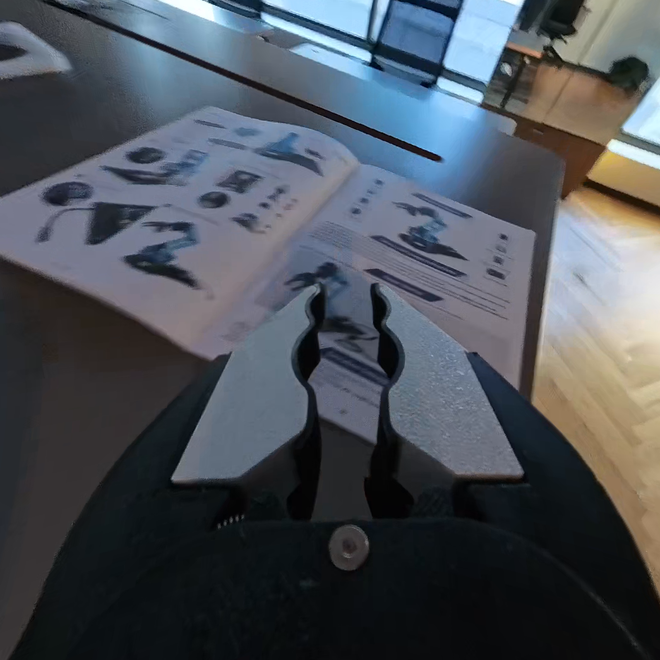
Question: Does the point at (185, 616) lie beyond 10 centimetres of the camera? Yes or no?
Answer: no

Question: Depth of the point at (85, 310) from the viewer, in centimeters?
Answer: 22.7 centimetres

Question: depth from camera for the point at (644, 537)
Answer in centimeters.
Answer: 114.5 centimetres

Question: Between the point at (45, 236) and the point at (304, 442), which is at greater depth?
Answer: the point at (45, 236)

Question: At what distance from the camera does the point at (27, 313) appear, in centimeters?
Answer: 22.2 centimetres

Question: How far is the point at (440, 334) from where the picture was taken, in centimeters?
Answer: 10.0 centimetres

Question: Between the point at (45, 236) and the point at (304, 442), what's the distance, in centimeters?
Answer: 28.5 centimetres

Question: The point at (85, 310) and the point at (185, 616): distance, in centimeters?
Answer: 23.2 centimetres

